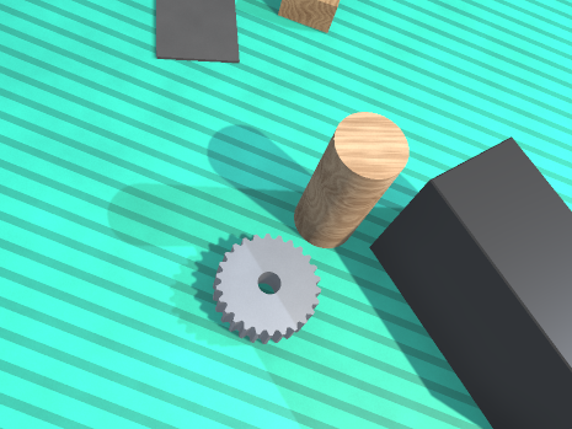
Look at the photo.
Can you tell how far the gear located at x=274, y=273 is from the camera? Report lengths in centimeters. 32.3
What's the depth to the tile located at x=196, y=28? Report lengths in centimeters. 40.4
Could you tell me how far apart the tile located at x=196, y=28 and pixel x=181, y=311 really are? Report lengths in centimeters. 19.6
Compare the depth of pixel x=461, y=78 and pixel x=181, y=311; which is closer to the camera? pixel x=181, y=311
Depth reading at the cylinder located at x=351, y=178? Report lengths in centimeters. 28.5
I want to know how far the box located at x=522, y=298 is from the camera. Report lengths in centimeters. 26.9
Camera distance of pixel x=480, y=17? Report lengths in centimeters. 46.9
Say how far the cylinder located at x=351, y=178 is from the gear located at x=274, y=273. Report lengths in centimeters. 7.2
